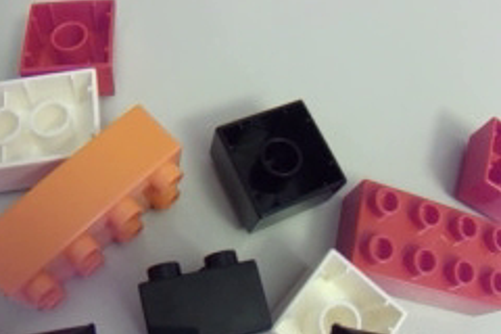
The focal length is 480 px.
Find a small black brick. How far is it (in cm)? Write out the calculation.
Position in the image: (211, 303)
Opposite edges: (142, 314), (262, 288)
Size in the image = sqrt((262 - 142)^2 + (314 - 288)^2) = 123 px
Physical size: about 3.2 cm
Distance from the camera = focal length * physical size / size in the image = 480 * 3.2 / 123 = 12.5 cm
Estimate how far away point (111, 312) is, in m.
0.145
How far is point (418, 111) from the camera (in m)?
0.184
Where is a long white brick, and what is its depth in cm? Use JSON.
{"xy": [3, 136], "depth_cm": 13.7}
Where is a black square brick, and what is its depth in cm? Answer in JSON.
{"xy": [278, 159], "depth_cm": 15.2}
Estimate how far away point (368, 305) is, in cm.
13.6
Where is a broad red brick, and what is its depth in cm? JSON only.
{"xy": [424, 243], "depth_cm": 14.6}
